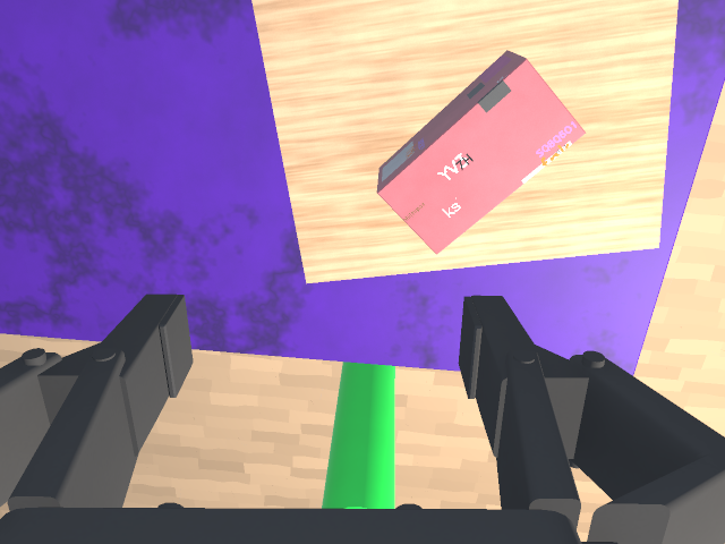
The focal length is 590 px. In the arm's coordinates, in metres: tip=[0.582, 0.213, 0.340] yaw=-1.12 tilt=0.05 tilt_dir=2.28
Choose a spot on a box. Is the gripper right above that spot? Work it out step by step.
Box: at (477, 151)
Spot straight below the gripper: (372, 110)
Error right in the picture: about 0.082 m
Error up in the picture: about -0.015 m
Picture right, in the arm's axes = (cos(yaw), sin(yaw)) = (cos(-1.12), sin(-1.12)) = (0.436, -0.900)
Picture up, in the arm's axes = (-sin(yaw), cos(yaw)) = (0.900, 0.436)
Move = error right * picture right + error up * picture up = 0.082 * (0.436, -0.900) + (-0.015) * (0.900, 0.436) = (0.022, -0.080) m
Target = tip + move = (0.582, 0.213) + (0.022, -0.080) = (0.604, 0.133) m
Length of the move = sqrt(0.022^2 + (-0.080)^2) = 0.083 m
Lined up (within 0.02 m)? 0.083 >= 0.02, so no
